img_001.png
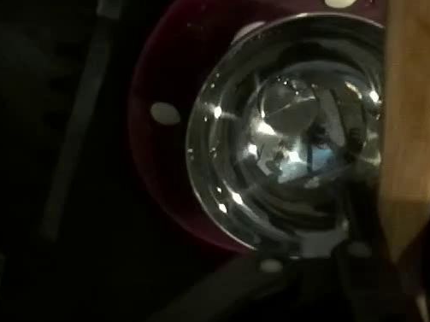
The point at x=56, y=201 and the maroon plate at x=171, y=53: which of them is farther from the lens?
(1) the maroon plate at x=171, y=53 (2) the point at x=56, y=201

(1) the maroon plate at x=171, y=53

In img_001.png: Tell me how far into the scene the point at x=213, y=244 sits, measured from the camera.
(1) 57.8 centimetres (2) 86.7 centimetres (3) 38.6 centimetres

(3) 38.6 centimetres

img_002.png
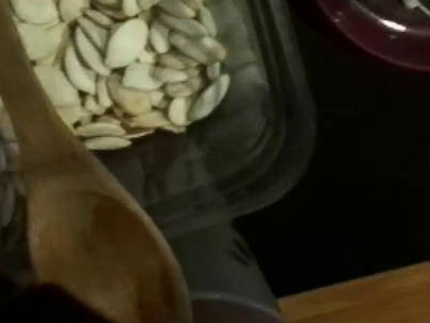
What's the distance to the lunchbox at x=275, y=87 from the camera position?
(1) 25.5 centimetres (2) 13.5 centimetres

(1) 25.5 centimetres

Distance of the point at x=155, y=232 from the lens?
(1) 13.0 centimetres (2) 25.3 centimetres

(2) 25.3 centimetres

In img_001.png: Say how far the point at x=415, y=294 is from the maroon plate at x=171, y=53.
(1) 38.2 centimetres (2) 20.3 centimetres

(2) 20.3 centimetres

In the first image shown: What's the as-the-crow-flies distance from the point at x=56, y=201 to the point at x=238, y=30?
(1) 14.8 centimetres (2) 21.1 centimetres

(1) 14.8 centimetres

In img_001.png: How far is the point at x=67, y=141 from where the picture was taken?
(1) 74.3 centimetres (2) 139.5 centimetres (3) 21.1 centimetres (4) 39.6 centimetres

(3) 21.1 centimetres

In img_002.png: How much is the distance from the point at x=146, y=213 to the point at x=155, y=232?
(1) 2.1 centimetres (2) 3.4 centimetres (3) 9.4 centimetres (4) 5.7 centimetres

(1) 2.1 centimetres

